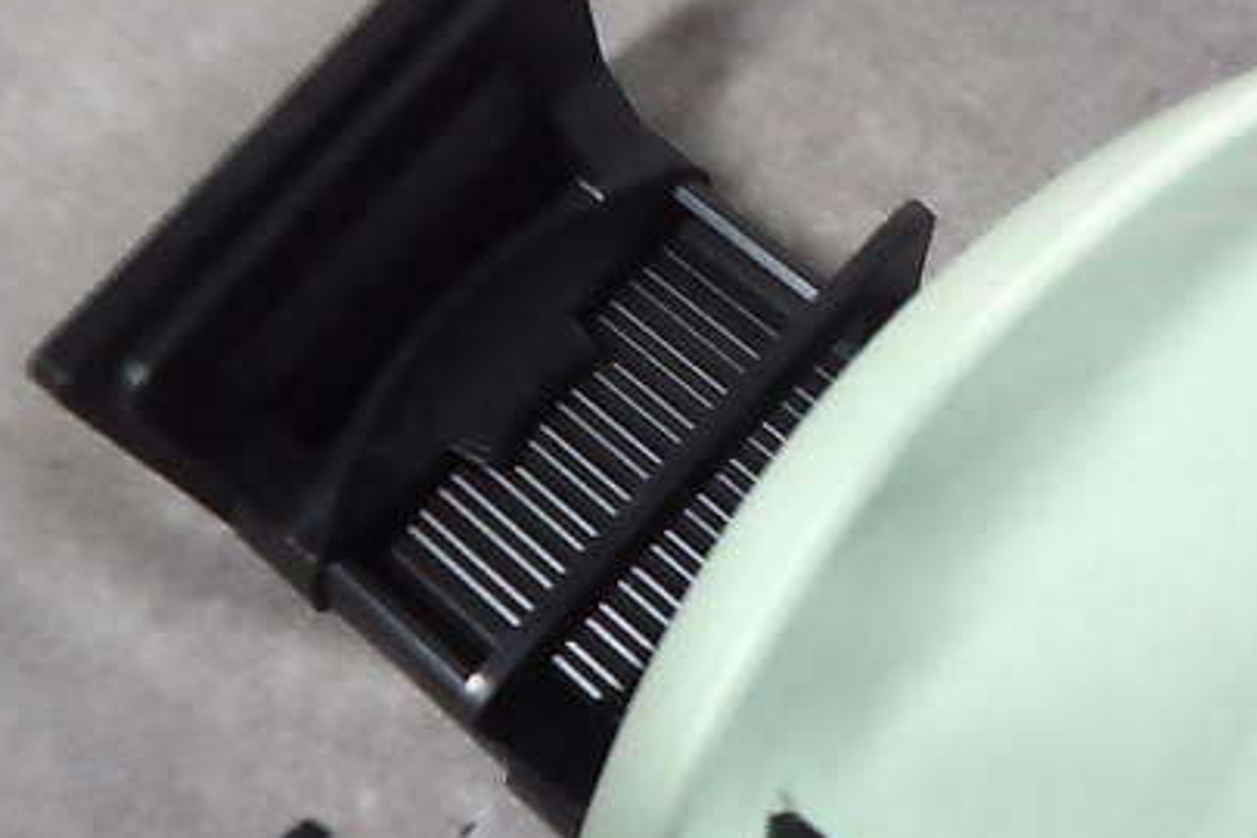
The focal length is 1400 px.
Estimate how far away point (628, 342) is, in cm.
27.9
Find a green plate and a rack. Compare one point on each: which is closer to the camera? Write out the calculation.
Green plate: pixel (1075, 718), depth ≈ 17.8 cm
Rack: pixel (423, 383), depth ≈ 26.7 cm
Comparison: 17.8 < 26.7
Closer to the camera: green plate
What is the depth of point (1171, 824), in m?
0.19
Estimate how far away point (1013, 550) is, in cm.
16.4
